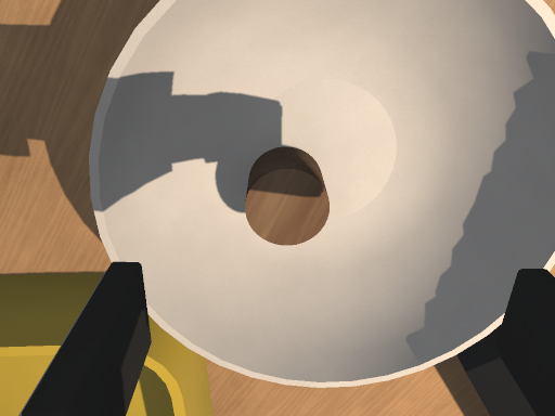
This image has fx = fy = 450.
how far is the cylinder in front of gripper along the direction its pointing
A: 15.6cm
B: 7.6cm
B: 7.6cm
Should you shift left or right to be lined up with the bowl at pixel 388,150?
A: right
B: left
A: right
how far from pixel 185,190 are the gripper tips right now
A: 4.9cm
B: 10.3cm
B: 10.3cm
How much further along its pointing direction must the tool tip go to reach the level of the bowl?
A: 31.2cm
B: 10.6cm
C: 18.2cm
B: 10.6cm
